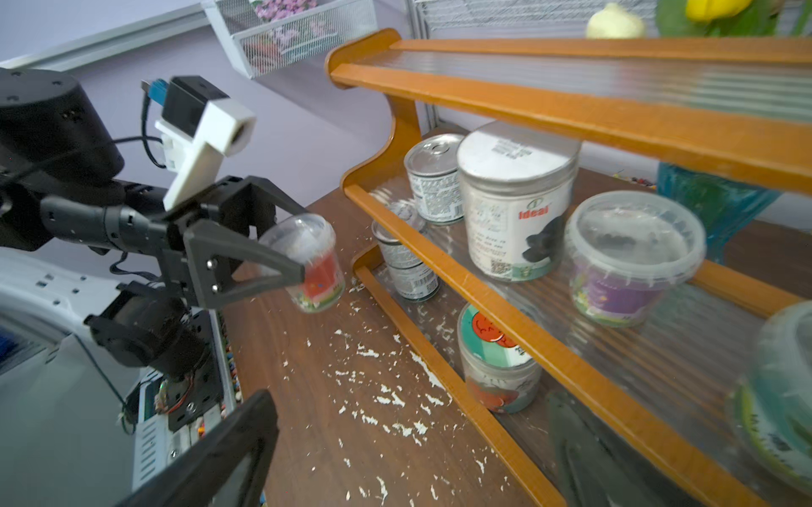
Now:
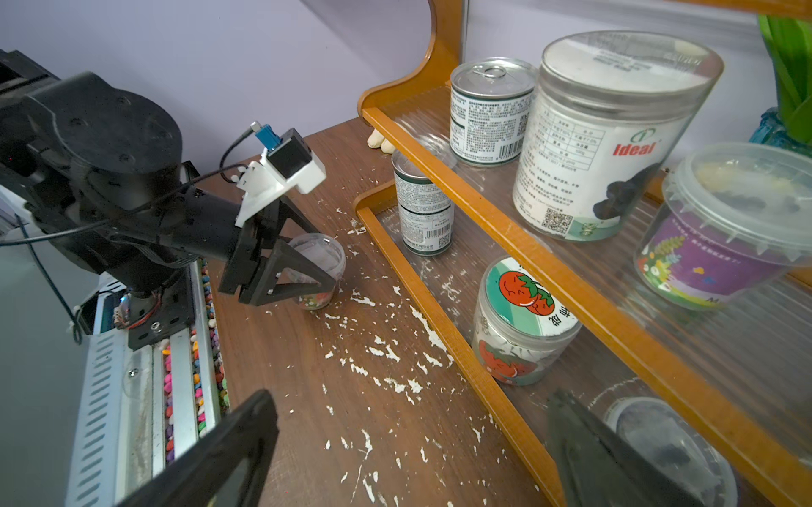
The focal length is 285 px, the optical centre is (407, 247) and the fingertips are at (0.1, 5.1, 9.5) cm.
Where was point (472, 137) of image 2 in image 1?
[430, 204]
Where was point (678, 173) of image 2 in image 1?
[570, 224]
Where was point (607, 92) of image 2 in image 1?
[498, 180]
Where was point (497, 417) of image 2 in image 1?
[494, 445]
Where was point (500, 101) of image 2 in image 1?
[443, 176]
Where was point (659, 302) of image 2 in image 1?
[592, 323]
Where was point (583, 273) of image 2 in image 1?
[528, 308]
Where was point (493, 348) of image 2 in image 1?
[478, 382]
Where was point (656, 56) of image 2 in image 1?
[536, 143]
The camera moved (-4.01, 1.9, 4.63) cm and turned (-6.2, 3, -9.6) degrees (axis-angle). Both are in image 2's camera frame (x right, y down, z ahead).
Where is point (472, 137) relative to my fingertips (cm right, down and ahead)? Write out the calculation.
Same point in image 1: (430, 204)
Lens distortion: small
Without the rotation = (430, 204) rotated by (6.2, -3, 9.6) degrees = (425, 175)
Parallax in x = 425 - 472 = -47 px
Pixels from centre = 425 - 407 = 18 px
Depth = (focal length * move right - pixels from centre * move ahead) / parallax = (285 * (-4.01) - 18 * 4.63) / (-47) = (-1142.85 - 83.34) / (-47) = -1226.19 / (-47) = 26.1 cm
Right of the camera ≈ 6.0 cm
Down from the camera ≈ -9.4 cm
Offset = (right, down, depth) - fingertips = (6.0, -9.4, 26.1) - (0.1, 5.1, 9.5) = (5.9, -14.5, 16.6) cm
Between the fingers? no
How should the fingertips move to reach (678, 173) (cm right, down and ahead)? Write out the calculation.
Same point in image 1: (570, 224)
Lens distortion: small
Without the rotation = (570, 224) rotated by (6.2, -3, 9.6) degrees = (556, 220)
Parallax in x = 556 - 678 = -122 px
Pixels from centre = 556 - 407 = 149 px
Depth = (focal length * move right - pixels from centre * move ahead) / parallax = (285 * (-4.01) - 149 * 4.63) / (-122) = (-1142.85 - 689.87) / (-122) = -1832.72 / (-122) = 15.0 cm
Right of the camera ≈ 14.3 cm
Down from the camera ≈ -3.7 cm
Offset = (right, down, depth) - fingertips = (14.3, -3.7, 15.0) - (0.1, 5.1, 9.5) = (14.2, -8.8, 5.5) cm
Between the fingers? no
